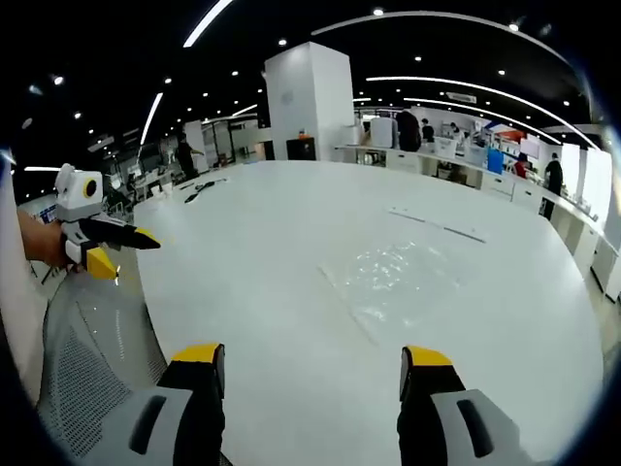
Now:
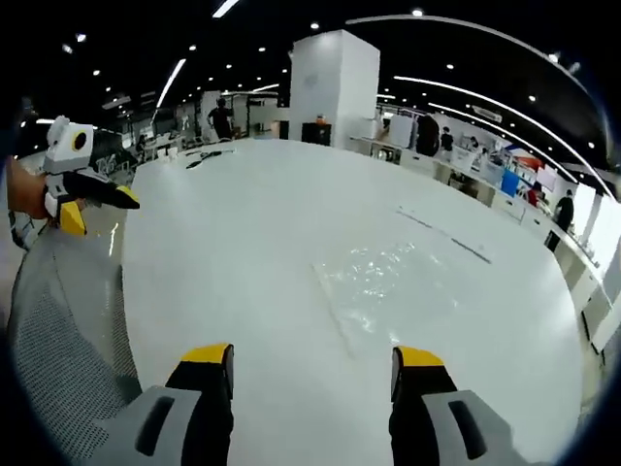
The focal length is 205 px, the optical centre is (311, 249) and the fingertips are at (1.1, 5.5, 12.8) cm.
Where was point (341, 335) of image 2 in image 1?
[361, 329]
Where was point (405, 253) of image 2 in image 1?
[405, 251]
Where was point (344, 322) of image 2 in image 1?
[361, 317]
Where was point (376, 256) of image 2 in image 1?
[378, 256]
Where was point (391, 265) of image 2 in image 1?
[394, 263]
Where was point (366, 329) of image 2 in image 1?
[382, 320]
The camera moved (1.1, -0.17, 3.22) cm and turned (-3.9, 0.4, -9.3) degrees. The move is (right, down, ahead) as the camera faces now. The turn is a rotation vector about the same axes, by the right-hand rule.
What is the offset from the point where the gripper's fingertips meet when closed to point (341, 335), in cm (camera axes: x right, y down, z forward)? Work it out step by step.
Match in image 1: (361, 329)
Lens distortion: too large to triangulate
Depth ≈ 19.9 cm
Right of the camera ≈ 3.1 cm
Down from the camera ≈ 9.0 cm
From the fingertips = (right, down, depth) - fingertips = (3.1, 9.0, 19.9) - (1.1, 5.5, 12.8) = (2.0, 3.5, 7.1) cm
Between the fingers? no
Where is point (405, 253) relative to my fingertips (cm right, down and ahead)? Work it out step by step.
Match in image 1: (405, 251)
Lens distortion: small
Corrected for the turn = (405, 251) rotated by (3.9, -0.4, 9.3) degrees = (403, 252)
Parallax in x = 403 - 405 = -2 px, too small to triangulate
Depth ≈ 32.3 cm
Right of the camera ≈ 15.9 cm
Down from the camera ≈ 0.7 cm
From the fingertips = (right, down, depth) - fingertips = (15.9, 0.7, 32.3) - (1.1, 5.5, 12.8) = (14.8, -4.8, 19.5) cm
Between the fingers? no
